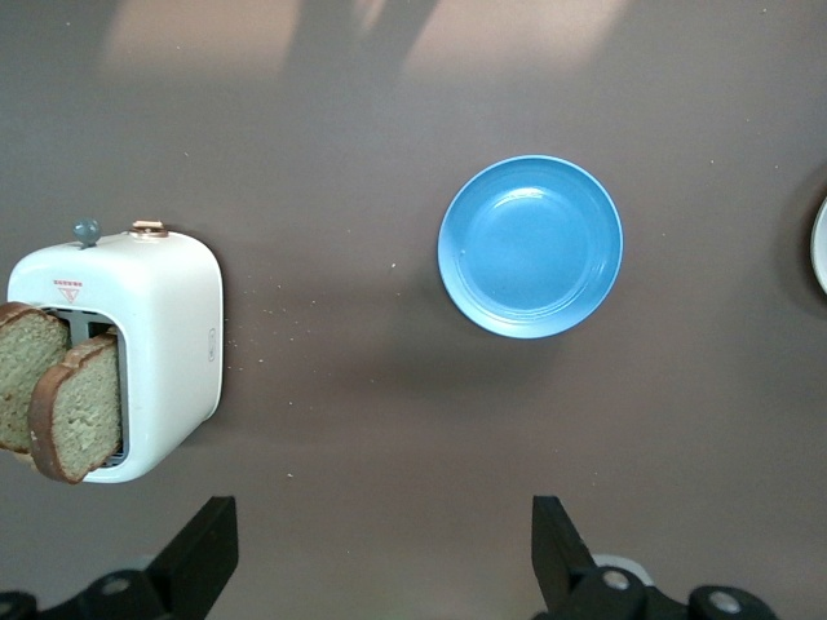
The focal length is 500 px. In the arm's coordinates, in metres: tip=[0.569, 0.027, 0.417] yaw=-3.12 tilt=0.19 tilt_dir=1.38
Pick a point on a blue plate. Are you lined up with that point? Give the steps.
Blue plate: pixel (530, 252)
Spot straight below the gripper: (423, 267)
Offset right in the picture ≈ 0.119 m
Offset up in the picture ≈ 0.016 m
Picture right, in the arm's axes = (cos(yaw), sin(yaw)) = (cos(-3.12), sin(-3.12)) = (-1.000, -0.022)
Picture up, in the arm's axes = (-sin(yaw), cos(yaw)) = (0.022, -1.000)
Move = offset right * picture right + offset up * picture up = 0.119 * (-1.000, -0.022) + 0.016 * (0.022, -1.000) = (-0.119, -0.019) m
Target = tip + move = (0.569, 0.027) + (-0.119, -0.019) = (0.450, 0.008) m
Length of the move = sqrt((-0.119)^2 + (-0.019)^2) = 0.121 m
Lined up (within 0.02 m)? 0.121 >= 0.02, so no
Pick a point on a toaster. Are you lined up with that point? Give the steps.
Toaster: pixel (147, 280)
Spot straight below the gripper: (423, 267)
Offset right in the picture ≈ -0.237 m
Offset up in the picture ≈ 0.020 m (as if seen from straight overhead; perspective puts the point's pixel below the landing spot)
Picture right, in the arm's axes = (cos(yaw), sin(yaw)) = (cos(-3.12), sin(-3.12)) = (-1.000, -0.022)
Picture up, in the arm's axes = (-sin(yaw), cos(yaw)) = (0.022, -1.000)
Move = offset right * picture right + offset up * picture up = -0.237 * (-1.000, -0.022) + 0.020 * (0.022, -1.000) = (0.237, -0.015) m
Target = tip + move = (0.569, 0.027) + (0.237, -0.015) = (0.806, 0.012) m
Length of the move = sqrt(0.237^2 + (-0.015)^2) = 0.237 m
Lined up (within 0.02 m)? 0.237 >= 0.02, so no
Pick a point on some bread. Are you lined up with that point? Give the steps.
Bread: pixel (75, 399)
Spot straight below the gripper: (423, 267)
Offset right in the picture ≈ -0.273 m
Offset up in the picture ≈ -0.063 m
Picture right, in the arm's axes = (cos(yaw), sin(yaw)) = (cos(-3.12), sin(-3.12)) = (-1.000, -0.022)
Picture up, in the arm's axes = (-sin(yaw), cos(yaw)) = (0.022, -1.000)
Move = offset right * picture right + offset up * picture up = -0.273 * (-1.000, -0.022) + (-0.063) * (0.022, -1.000) = (0.272, 0.069) m
Target = tip + move = (0.569, 0.027) + (0.272, 0.069) = (0.841, 0.096) m
Length of the move = sqrt(0.272^2 + 0.069^2) = 0.281 m
Lined up (within 0.02 m)? 0.281 >= 0.02, so no
